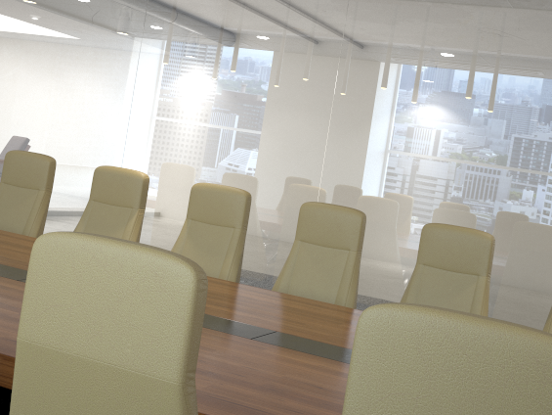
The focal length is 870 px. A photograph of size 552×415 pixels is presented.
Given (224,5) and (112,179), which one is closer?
(112,179)

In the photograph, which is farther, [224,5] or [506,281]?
[224,5]

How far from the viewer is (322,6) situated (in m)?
7.32

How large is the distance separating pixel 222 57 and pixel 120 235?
241cm

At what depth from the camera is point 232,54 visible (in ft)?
25.2

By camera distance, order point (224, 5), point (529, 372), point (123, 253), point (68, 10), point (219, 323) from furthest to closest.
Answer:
point (68, 10)
point (224, 5)
point (219, 323)
point (123, 253)
point (529, 372)

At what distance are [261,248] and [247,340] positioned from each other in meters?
3.99

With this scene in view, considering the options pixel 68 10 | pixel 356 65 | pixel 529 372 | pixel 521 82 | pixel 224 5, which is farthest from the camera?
pixel 68 10

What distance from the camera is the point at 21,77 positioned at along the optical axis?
8.64m

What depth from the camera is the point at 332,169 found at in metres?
7.26

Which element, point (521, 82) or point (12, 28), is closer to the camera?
point (521, 82)

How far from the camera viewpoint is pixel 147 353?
6.04 feet

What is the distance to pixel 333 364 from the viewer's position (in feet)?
10.9

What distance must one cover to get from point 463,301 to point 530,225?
188 cm

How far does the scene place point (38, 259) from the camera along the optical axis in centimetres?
196

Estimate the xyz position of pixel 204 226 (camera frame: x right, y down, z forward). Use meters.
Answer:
(-0.47, 0.12, 5.73)

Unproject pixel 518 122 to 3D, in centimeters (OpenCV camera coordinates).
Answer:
(188, -65, 664)

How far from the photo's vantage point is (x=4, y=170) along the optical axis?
6440mm

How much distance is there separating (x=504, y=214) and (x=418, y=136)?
0.92m

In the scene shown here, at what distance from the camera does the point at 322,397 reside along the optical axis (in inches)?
112

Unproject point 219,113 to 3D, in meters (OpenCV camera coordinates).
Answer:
(-0.51, -0.84, 7.71)

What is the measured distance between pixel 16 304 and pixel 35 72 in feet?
18.0

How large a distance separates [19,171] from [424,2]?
3.44 m
